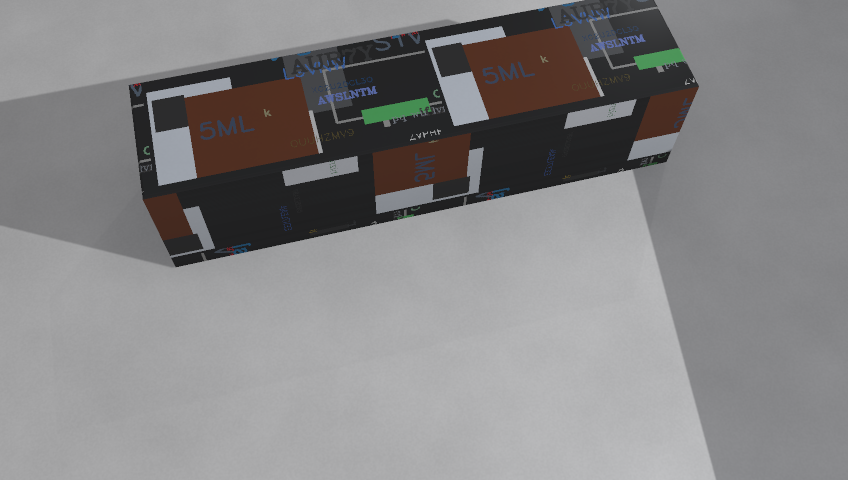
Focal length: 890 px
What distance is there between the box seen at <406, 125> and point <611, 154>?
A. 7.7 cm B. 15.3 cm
A
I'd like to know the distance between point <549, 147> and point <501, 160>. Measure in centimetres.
1.6 cm
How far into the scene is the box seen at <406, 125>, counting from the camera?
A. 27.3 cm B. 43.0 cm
A
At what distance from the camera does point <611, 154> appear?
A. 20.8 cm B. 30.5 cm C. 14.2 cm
B
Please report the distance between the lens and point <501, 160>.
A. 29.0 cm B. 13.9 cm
A
